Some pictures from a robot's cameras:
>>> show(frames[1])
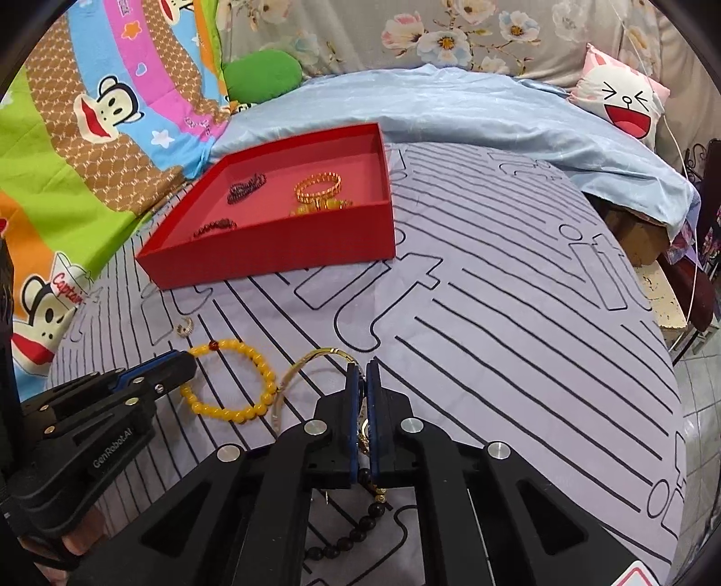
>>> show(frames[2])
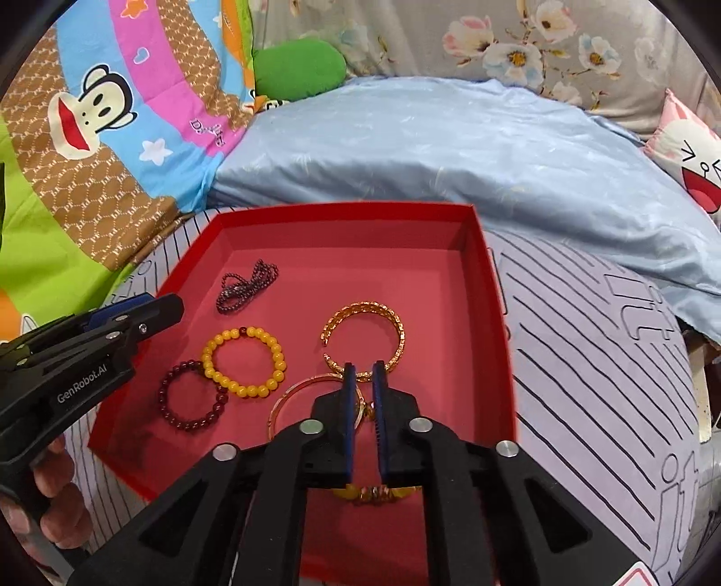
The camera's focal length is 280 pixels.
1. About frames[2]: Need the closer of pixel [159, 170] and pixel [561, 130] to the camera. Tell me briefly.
It's pixel [159, 170].
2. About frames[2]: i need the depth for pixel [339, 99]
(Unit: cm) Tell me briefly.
The camera is 62 cm from pixel [339, 99].
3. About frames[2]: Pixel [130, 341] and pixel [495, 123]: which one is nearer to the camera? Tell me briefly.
Looks like pixel [130, 341].
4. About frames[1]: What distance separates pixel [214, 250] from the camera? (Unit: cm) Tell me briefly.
Its depth is about 20 cm.
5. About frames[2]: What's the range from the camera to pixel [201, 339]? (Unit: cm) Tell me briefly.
I'd say 20 cm.
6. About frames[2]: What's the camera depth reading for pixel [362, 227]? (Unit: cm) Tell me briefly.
It's roughly 23 cm from the lens.
